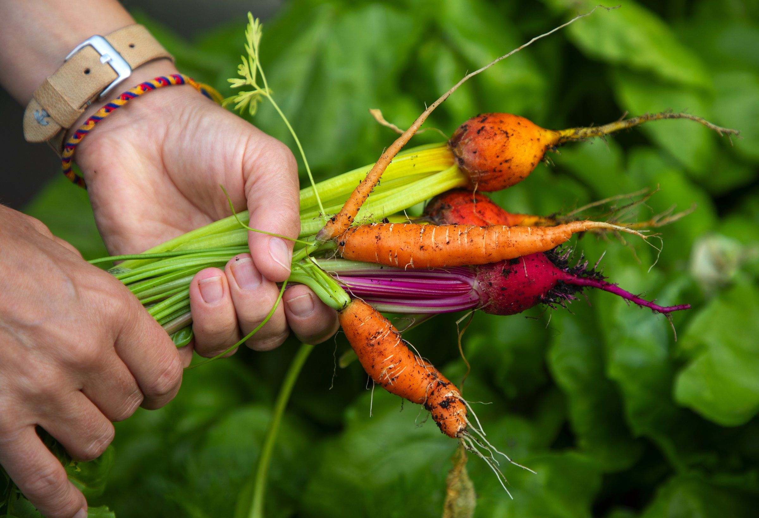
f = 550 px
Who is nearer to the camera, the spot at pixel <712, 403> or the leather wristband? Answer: the leather wristband
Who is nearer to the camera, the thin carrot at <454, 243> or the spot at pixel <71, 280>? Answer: the spot at pixel <71, 280>
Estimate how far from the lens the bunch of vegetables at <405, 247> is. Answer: 20.2 centimetres
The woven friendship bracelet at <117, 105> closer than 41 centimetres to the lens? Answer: yes
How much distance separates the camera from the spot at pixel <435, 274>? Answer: 21.3 centimetres
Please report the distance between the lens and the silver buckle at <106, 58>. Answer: 21.6 centimetres
